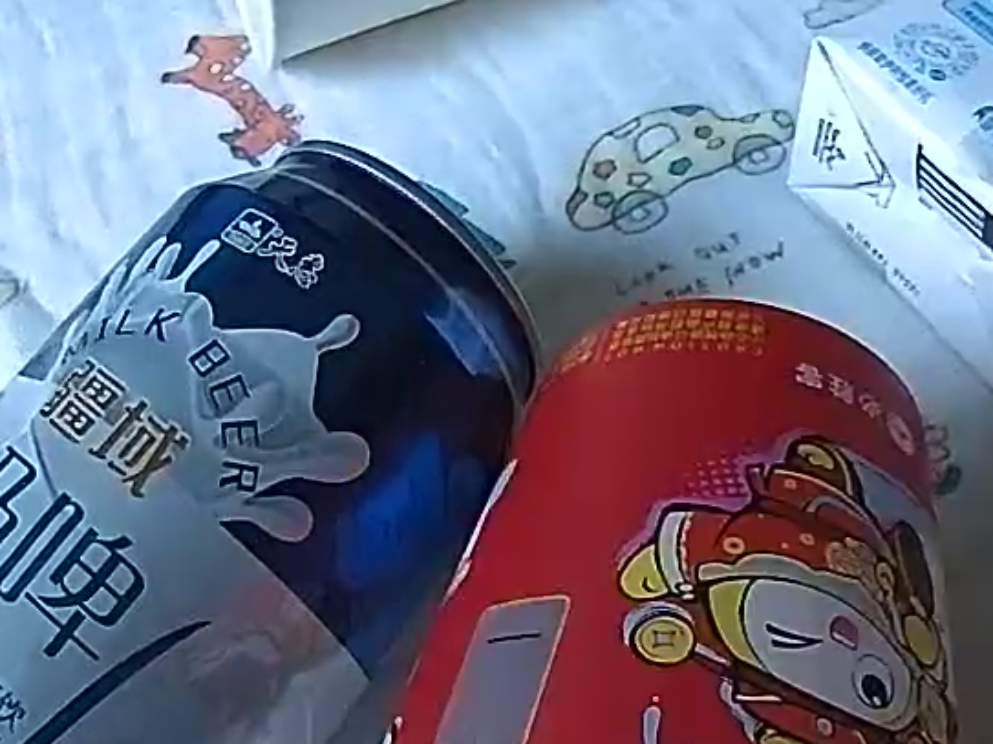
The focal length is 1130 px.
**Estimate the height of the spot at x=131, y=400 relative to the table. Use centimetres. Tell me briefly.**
It's 6 cm up.

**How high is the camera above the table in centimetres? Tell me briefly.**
The camera is at 17 cm.

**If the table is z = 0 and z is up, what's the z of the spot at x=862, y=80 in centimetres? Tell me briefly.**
Its height is 4 cm.

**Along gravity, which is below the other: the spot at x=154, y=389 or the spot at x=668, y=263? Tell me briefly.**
It's the spot at x=668, y=263.

